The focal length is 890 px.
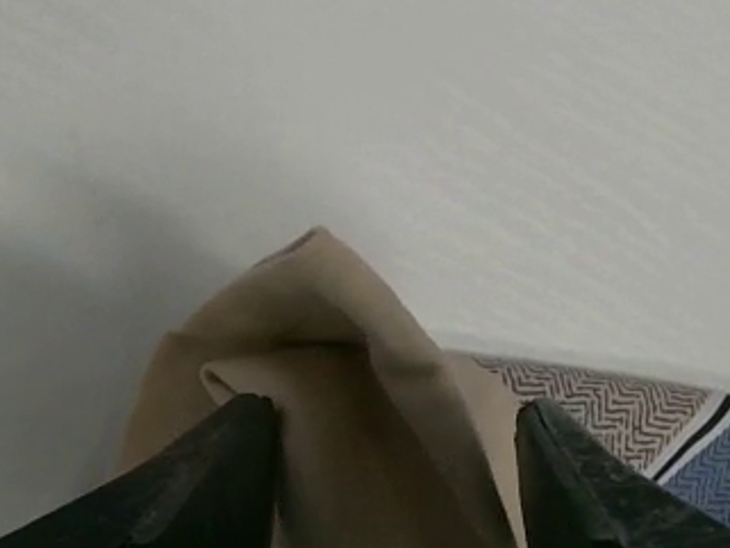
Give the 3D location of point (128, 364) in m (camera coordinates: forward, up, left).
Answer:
(0.163, -0.017, 0.042)

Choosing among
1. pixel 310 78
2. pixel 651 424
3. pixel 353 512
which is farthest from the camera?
pixel 651 424

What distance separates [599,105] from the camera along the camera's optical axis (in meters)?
0.20

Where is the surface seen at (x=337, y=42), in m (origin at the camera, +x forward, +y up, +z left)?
(0.180, 0.046, 0.005)

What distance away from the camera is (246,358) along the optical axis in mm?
149

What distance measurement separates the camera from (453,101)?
18.7 centimetres

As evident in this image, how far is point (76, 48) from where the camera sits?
0.539 ft

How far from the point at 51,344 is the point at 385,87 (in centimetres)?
8.1

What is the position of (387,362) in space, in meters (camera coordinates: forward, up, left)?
(0.141, -0.014, -0.004)

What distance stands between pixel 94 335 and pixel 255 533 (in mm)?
50

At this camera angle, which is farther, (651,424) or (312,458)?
(651,424)

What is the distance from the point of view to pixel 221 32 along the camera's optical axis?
0.567ft

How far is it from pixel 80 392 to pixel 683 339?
0.436 ft

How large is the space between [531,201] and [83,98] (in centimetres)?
9.2

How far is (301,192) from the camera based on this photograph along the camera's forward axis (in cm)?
17.6

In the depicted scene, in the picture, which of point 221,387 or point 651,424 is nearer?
point 221,387

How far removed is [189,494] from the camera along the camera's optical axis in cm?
10.2

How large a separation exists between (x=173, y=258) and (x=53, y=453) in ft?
0.13

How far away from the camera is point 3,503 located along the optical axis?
156 mm

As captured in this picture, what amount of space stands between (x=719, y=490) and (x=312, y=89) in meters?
0.13

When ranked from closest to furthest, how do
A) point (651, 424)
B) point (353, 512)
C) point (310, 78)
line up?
1. point (353, 512)
2. point (310, 78)
3. point (651, 424)

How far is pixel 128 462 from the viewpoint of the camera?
159mm

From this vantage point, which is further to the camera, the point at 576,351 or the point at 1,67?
the point at 576,351
